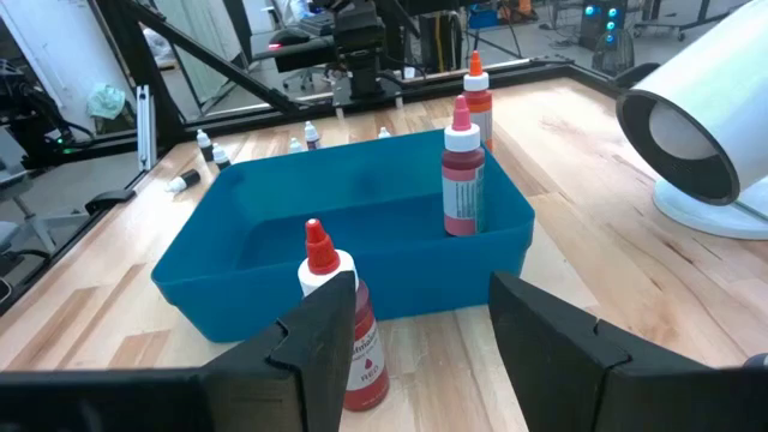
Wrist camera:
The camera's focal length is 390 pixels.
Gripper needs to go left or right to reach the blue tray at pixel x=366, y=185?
Left, I think.
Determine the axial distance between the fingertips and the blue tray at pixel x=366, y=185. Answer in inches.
11.9in forward.
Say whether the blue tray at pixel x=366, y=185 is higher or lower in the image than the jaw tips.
The blue tray at pixel x=366, y=185 is higher in the image.
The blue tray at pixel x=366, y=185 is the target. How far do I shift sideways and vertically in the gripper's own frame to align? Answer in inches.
You'd move 1.1in left and 2.3in down.
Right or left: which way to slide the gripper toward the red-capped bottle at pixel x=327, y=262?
The answer is left.
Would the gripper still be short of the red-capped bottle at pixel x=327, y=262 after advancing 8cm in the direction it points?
No
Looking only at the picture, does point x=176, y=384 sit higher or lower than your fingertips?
In the picture, point x=176, y=384 appears lower than the fingertips.
